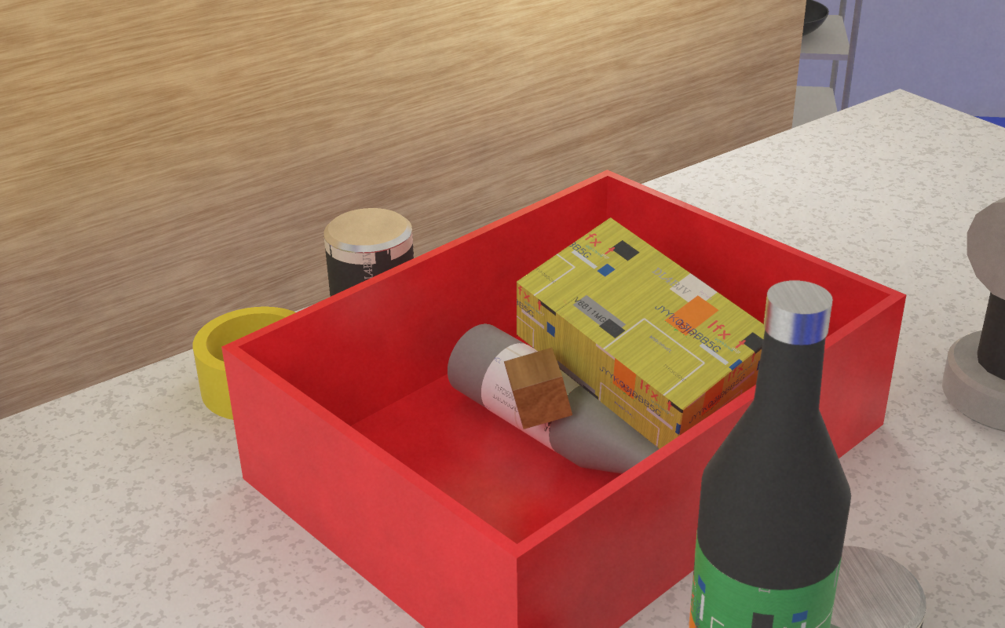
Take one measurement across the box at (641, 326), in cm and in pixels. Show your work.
Actual size ≈ 11.4 cm
Edges: (588, 392), (686, 271)
Apparent size = √((686 - 588)² + (392 - 271)²) = 156 px
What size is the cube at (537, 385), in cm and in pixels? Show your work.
Actual size ≈ 5.1 cm
Edges: (528, 354), (548, 421)
Apparent size = √((548 - 528)² + (421 - 354)²) = 70 px
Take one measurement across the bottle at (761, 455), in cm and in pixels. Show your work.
Actual size ≈ 6.1 cm
Edges: (716, 451), (839, 462)
Apparent size = √((839 - 716)² + (462 - 451)²) = 123 px
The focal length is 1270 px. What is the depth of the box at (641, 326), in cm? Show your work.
Depth = focal length × actual size / apparent size = 1270 × 11.4 / 156 = 92.8 cm
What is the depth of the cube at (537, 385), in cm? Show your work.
Depth = focal length × actual size / apparent size = 1270 × 5.1 / 70 = 92.5 cm
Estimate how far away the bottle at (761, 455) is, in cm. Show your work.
Depth = focal length × actual size / apparent size = 1270 × 6.1 / 123 = 63.0 cm
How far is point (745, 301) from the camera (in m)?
1.052
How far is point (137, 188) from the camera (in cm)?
120.8
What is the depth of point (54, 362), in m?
1.234
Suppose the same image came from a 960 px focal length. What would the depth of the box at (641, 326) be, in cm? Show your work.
Depth = focal length × actual size / apparent size = 960 × 11.4 / 156 = 70.2 cm
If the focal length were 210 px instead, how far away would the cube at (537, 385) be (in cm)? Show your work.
Depth = focal length × actual size / apparent size = 210 × 5.1 / 70 = 15.3 cm
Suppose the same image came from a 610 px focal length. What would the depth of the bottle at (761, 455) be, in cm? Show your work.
Depth = focal length × actual size / apparent size = 610 × 6.1 / 123 = 30.3 cm
